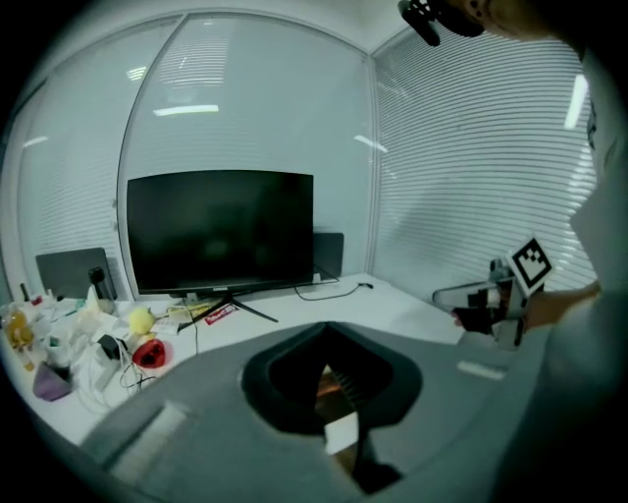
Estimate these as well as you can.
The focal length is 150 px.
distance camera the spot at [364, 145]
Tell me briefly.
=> The spot at [364, 145] has a depth from the camera of 69.0 cm.
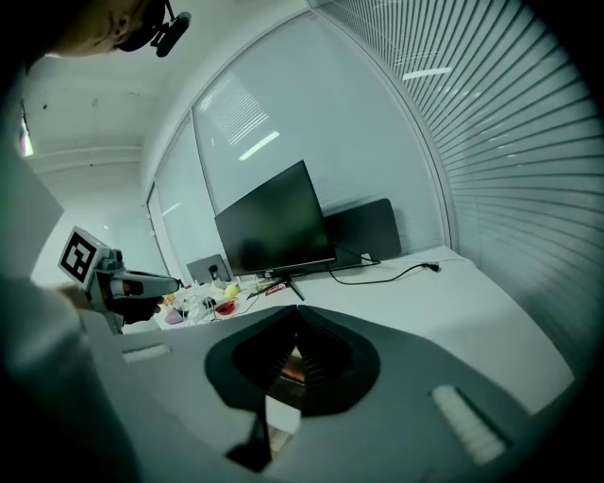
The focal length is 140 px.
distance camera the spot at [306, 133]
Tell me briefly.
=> The spot at [306, 133] has a depth from the camera of 55.1 cm.
